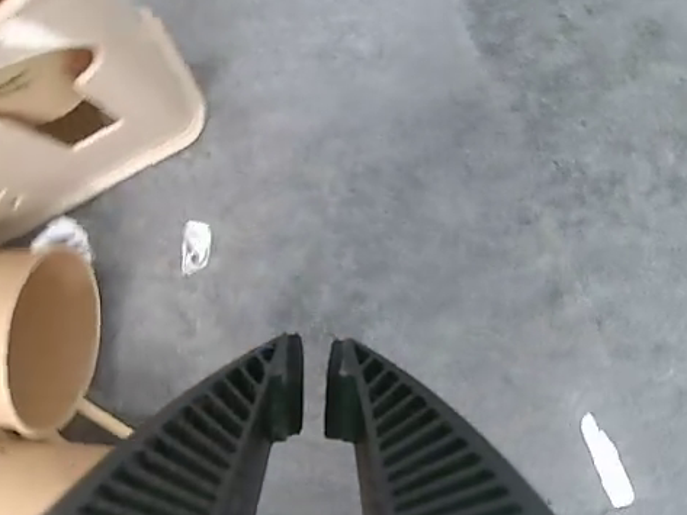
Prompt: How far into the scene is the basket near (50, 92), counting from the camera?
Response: ~7.7 inches

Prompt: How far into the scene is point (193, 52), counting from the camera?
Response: ~11.9 inches

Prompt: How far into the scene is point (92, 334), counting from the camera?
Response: ~11.3 inches

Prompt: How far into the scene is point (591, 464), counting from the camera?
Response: ~11.5 inches

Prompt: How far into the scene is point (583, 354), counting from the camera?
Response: ~11.6 inches

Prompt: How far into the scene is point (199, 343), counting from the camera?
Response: ~11.6 inches

